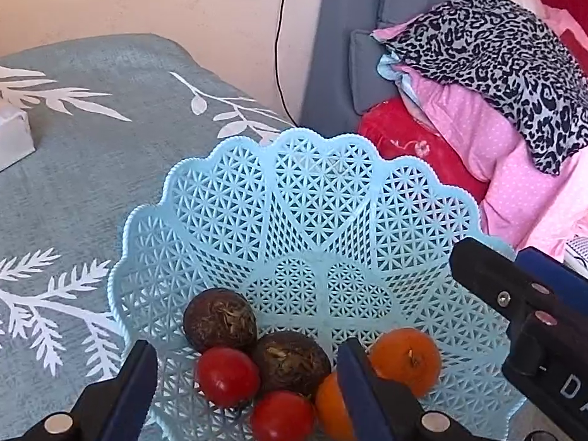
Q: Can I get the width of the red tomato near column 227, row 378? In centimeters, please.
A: Around 2.6 cm, I'd say.
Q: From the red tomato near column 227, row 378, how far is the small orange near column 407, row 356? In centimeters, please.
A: Straight line: 8.5 cm.
